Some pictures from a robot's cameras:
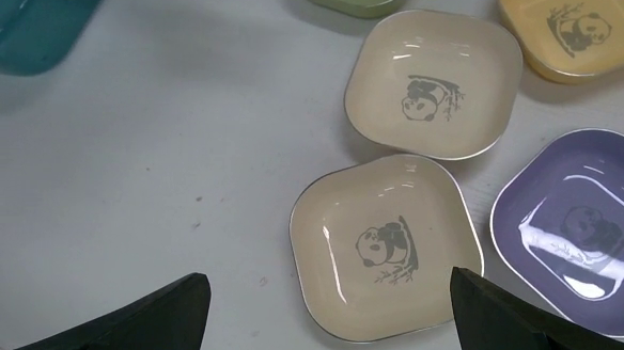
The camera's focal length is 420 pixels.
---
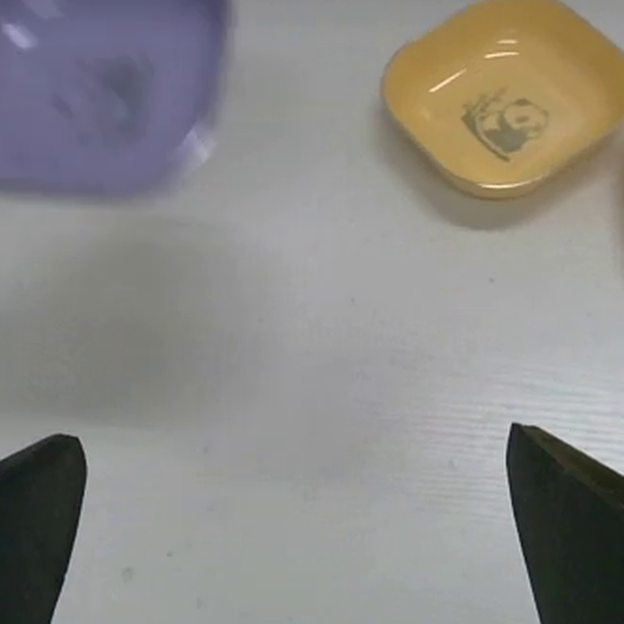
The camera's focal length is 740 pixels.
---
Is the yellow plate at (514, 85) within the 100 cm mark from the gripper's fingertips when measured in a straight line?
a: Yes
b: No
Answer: a
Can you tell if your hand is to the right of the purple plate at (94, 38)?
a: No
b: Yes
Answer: b
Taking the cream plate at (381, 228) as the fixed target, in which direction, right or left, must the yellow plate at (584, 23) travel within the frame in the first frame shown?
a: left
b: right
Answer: a
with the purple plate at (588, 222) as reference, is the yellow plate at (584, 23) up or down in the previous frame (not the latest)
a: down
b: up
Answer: b
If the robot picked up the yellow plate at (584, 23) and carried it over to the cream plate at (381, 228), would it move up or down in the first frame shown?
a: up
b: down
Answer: b
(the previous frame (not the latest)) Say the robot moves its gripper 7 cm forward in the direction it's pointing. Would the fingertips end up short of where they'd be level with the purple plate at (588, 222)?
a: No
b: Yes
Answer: b
